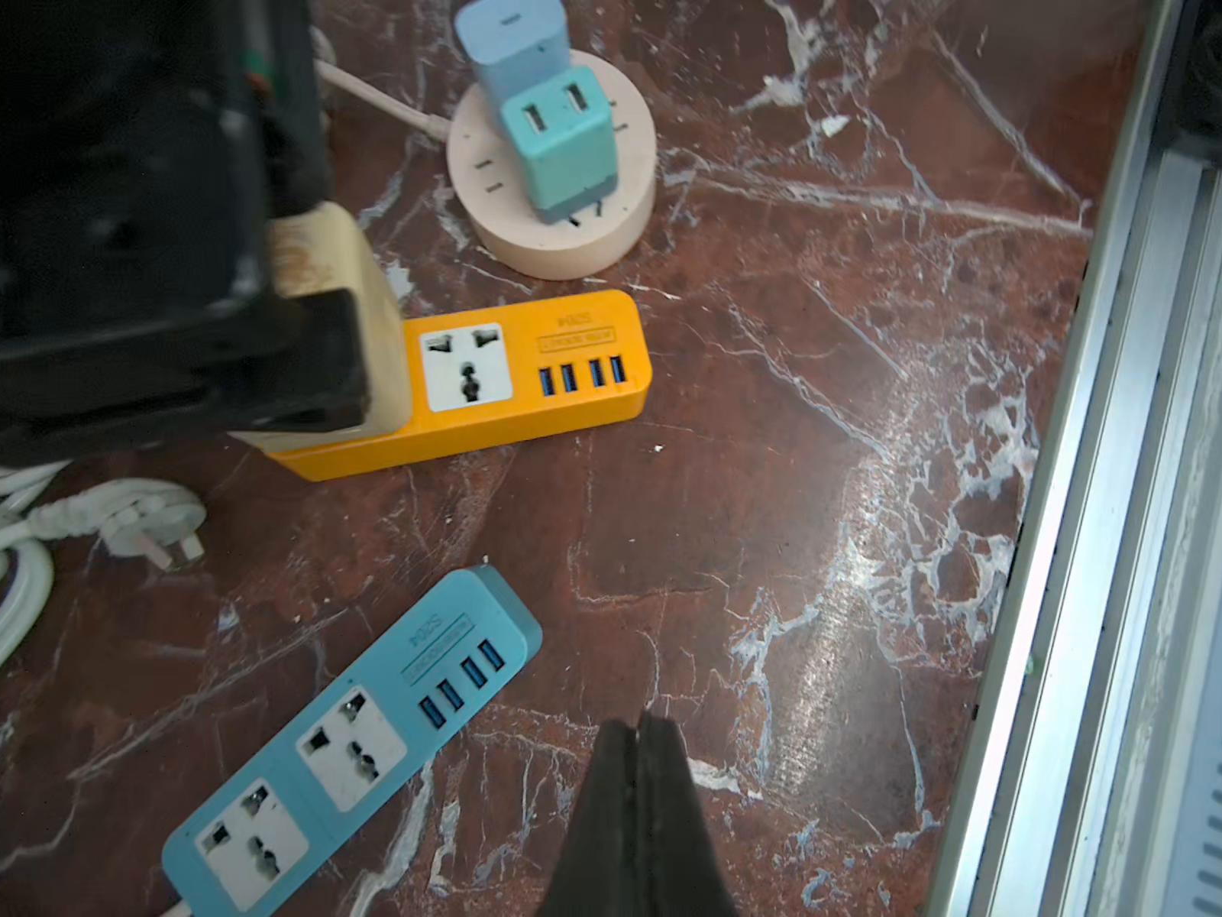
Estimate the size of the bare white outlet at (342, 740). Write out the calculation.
Actual span ≈ 3.3 cm
Edges: (321, 718), (380, 778)
Apparent span = sqrt((380 - 321)^2 + (778 - 718)^2) = 84 px
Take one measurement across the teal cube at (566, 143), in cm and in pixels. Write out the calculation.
Actual span ≈ 3.9 cm
Edges: (520, 160), (613, 127)
Apparent span = sqrt((613 - 520)^2 + (160 - 127)^2) = 99 px
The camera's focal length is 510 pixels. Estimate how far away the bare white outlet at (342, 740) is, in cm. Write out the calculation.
Distance = focal length * actual span / apparent span = 510 * 3.3 / 84 = 20.0 cm
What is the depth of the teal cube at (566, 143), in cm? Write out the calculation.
Distance = focal length * actual span / apparent span = 510 * 3.9 / 99 = 20.1 cm
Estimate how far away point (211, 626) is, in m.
0.24
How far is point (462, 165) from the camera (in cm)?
24.6
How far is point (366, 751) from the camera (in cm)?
20.7
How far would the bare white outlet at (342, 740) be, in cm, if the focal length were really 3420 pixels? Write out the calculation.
Distance = focal length * actual span / apparent span = 3420 * 3.3 / 84 = 134.4 cm
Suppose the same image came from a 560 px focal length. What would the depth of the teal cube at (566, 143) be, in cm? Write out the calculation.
Distance = focal length * actual span / apparent span = 560 * 3.9 / 99 = 22.1 cm
